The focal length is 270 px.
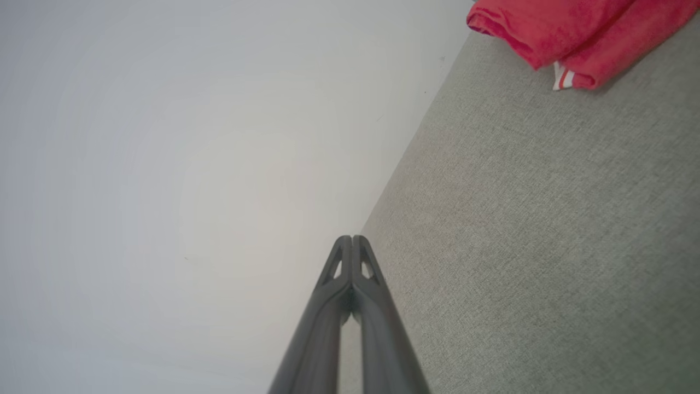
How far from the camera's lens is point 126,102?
419mm

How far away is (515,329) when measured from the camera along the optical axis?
0.152 meters

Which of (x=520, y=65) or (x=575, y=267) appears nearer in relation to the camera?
(x=575, y=267)

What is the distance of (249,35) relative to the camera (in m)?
0.410

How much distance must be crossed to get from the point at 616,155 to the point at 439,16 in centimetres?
44.6

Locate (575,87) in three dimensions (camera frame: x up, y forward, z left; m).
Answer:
(0.065, 0.157, -0.134)

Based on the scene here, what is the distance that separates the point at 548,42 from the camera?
0.151m

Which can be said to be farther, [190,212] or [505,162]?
[190,212]

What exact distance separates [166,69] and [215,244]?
34.3 cm

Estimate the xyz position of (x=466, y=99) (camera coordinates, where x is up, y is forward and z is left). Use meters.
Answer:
(0.099, 0.272, -0.118)

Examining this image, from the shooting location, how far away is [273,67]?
43.9 cm

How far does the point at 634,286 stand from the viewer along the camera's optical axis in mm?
111

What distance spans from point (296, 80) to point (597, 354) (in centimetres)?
47.9

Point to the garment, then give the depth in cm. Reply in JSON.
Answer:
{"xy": [573, 33], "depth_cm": 14.3}

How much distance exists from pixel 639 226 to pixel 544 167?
0.199 feet

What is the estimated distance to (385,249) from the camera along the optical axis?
0.324 metres

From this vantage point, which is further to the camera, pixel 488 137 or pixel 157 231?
pixel 157 231

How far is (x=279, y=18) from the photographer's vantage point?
0.408m
